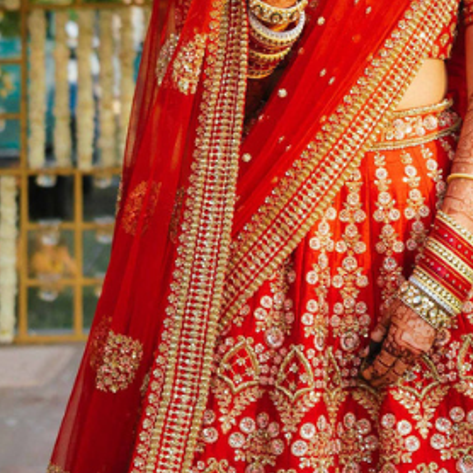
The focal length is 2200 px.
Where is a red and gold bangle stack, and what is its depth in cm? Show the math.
Pixel: (444, 273)
Endpoints: (431, 324), (456, 225)
Size in pixels = √((456 − 431)² + (324 − 225)²) = 102 px
Physical size ≈ 12.2 cm
Distance = focal length × physical size ÷ size in pixels = 2200 × 12.2 ÷ 102 = 263.1 cm
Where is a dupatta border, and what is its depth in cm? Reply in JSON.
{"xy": [376, 77], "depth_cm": 266.2}
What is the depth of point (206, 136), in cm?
268.6
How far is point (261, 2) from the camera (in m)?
2.638
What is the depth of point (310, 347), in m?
2.644
